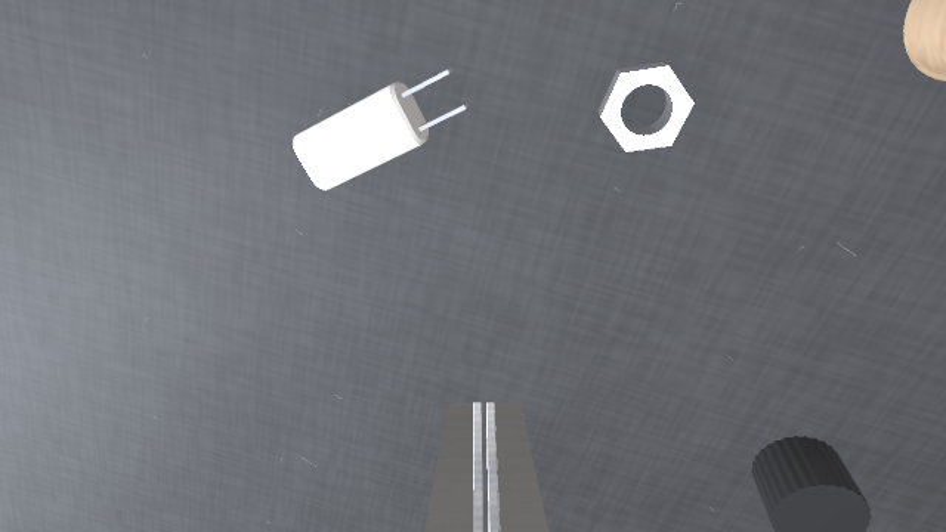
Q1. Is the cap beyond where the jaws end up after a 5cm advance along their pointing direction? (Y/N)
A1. N

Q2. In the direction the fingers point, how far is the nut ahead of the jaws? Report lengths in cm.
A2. Roughly 9.7cm

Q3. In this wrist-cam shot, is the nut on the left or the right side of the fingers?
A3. Right

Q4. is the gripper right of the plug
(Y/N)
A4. Y

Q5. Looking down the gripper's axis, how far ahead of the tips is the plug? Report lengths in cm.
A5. Roughly 10.1cm

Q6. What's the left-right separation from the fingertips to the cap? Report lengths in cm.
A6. 13.0cm to the right

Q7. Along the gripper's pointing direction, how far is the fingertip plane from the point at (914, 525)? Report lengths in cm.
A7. Roughly 3.8cm

